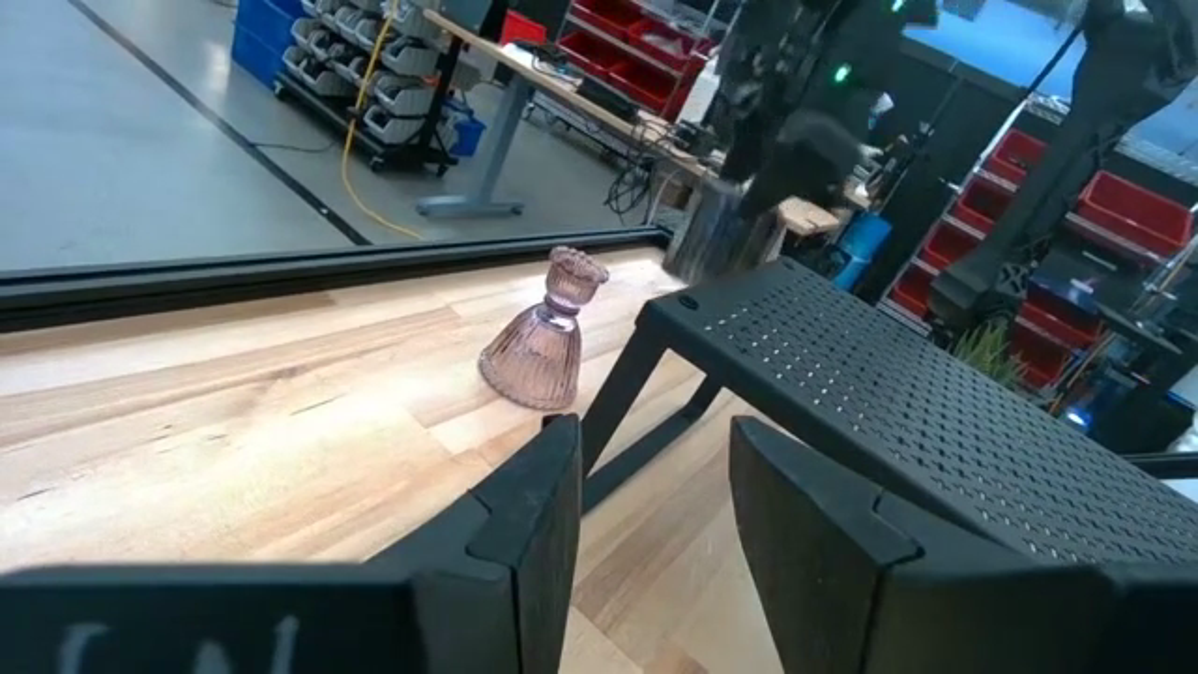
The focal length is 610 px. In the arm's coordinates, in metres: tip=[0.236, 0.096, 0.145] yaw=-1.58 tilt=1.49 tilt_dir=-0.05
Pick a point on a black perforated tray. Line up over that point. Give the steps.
Black perforated tray: pixel (863, 390)
Going straight down, the gripper lands: below the image
Error right in the image ≈ 0.115 m
Error up in the image ≈ 0.130 m
Image right, in the arm's axes = (cos(yaw), sin(yaw)) = (cos(-1.58), sin(-1.58)) = (-0.009, -1.000)
Image up, in the arm's axes = (-sin(yaw), cos(yaw)) = (1.000, -0.009)
Move = error right × image right + error up × image up = 0.115 × (-0.009, -1.000) + 0.130 × (1.000, -0.009) = (0.129, -0.116) m
New position = tip + move = (0.236, 0.096) + (0.129, -0.116) = (0.365, -0.020) m
Distance to move = √(0.129² + (-0.116)²) = 0.173 m
Lined up before moving (within 0.02 m)? 0.173 ≥ 0.02, so no
